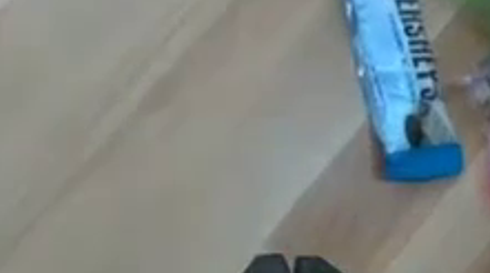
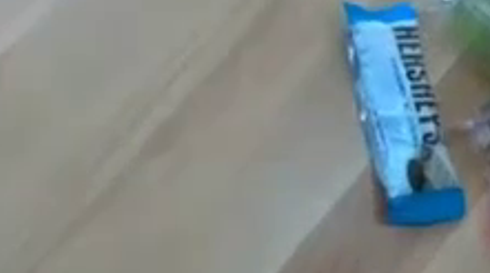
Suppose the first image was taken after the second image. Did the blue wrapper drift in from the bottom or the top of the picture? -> The bottom
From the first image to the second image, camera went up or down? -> Up
